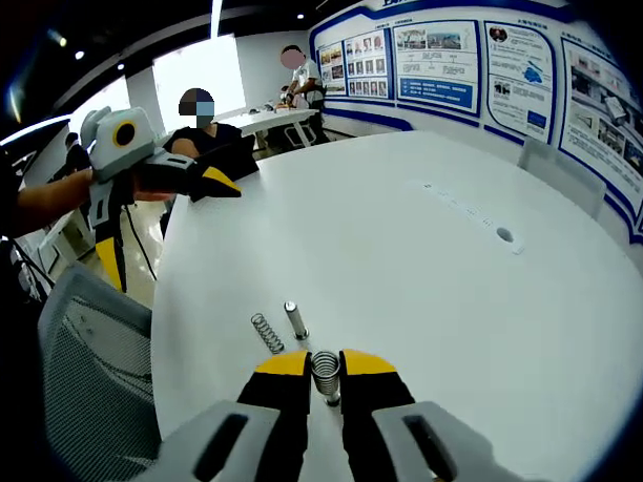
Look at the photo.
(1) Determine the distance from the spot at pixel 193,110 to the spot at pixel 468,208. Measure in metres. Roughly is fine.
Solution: 1.25 metres
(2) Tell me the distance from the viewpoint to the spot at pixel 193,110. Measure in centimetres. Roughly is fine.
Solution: 87 centimetres
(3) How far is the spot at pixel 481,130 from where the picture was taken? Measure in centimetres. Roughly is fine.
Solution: 151 centimetres
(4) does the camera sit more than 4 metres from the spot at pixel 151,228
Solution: no
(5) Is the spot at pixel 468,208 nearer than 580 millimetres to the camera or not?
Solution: yes
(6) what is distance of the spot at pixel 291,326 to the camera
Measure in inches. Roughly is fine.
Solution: 9 inches
